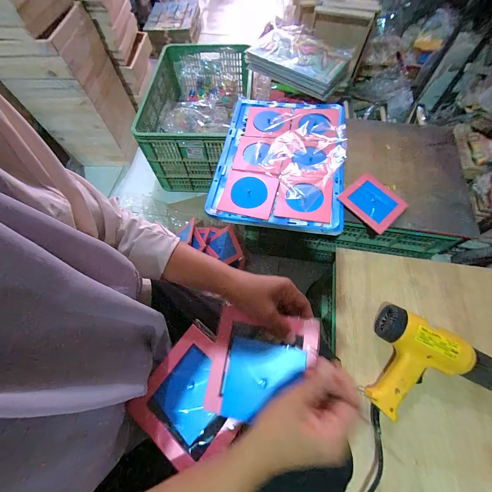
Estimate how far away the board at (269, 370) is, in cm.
31.9
